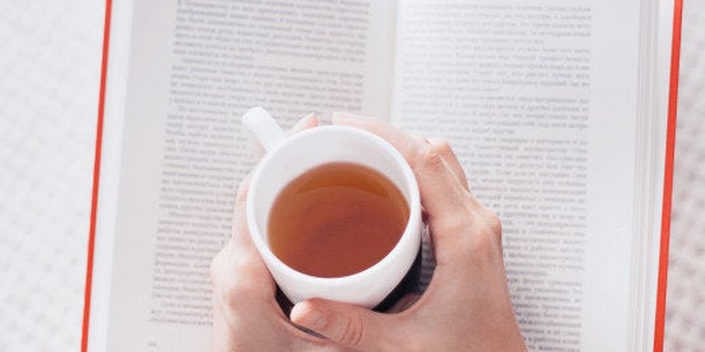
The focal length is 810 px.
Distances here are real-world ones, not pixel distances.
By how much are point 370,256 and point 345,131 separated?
8 centimetres

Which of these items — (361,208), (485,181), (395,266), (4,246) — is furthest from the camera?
(4,246)

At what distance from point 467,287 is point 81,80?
0.41 m

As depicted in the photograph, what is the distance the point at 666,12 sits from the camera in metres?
0.59

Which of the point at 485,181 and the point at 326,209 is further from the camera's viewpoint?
the point at 485,181

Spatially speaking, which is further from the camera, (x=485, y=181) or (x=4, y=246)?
(x=4, y=246)

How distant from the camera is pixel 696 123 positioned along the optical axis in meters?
0.68

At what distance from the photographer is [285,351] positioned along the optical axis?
1.61ft

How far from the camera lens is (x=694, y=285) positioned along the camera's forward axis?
0.66 m

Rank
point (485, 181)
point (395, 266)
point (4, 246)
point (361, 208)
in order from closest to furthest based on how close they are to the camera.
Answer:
point (395, 266) < point (361, 208) < point (485, 181) < point (4, 246)

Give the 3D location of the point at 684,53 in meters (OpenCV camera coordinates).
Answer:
(0.28, -0.11, 0.69)

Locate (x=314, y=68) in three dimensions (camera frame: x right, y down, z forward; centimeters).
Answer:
(-3, -8, 59)

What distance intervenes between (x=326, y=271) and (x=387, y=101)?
16 cm

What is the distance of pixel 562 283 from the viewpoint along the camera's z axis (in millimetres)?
575

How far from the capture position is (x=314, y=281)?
40 centimetres

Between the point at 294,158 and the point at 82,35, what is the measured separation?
1.16ft

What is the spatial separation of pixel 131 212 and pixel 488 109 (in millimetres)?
268

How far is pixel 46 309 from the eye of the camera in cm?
68

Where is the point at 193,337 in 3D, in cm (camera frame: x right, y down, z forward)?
(-12, 12, 58)

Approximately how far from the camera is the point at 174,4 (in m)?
0.59

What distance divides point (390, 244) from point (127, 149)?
0.73 ft

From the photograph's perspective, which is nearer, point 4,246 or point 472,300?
point 472,300

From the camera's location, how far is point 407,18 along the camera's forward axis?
579 millimetres
